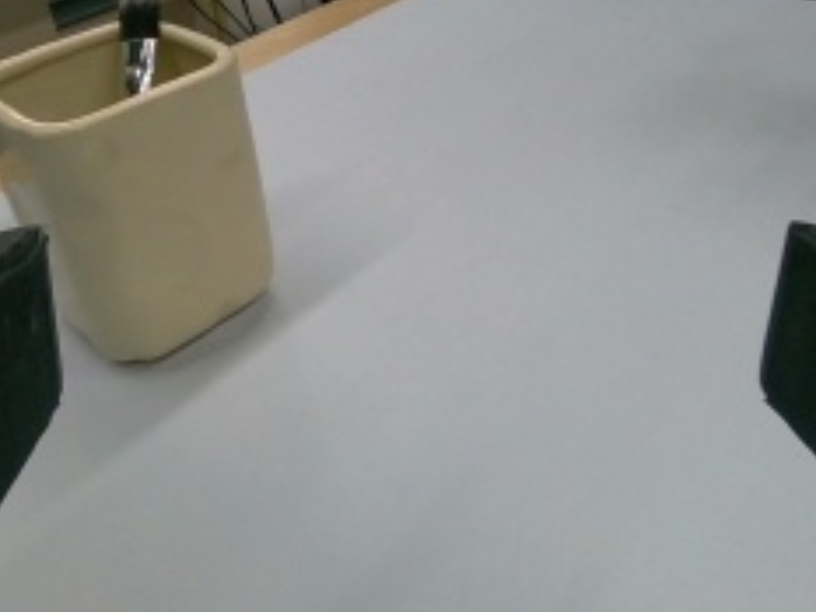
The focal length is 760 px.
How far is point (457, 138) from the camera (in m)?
0.421
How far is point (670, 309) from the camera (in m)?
0.291
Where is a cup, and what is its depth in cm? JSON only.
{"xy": [127, 169], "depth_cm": 25.1}
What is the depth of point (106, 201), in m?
0.251
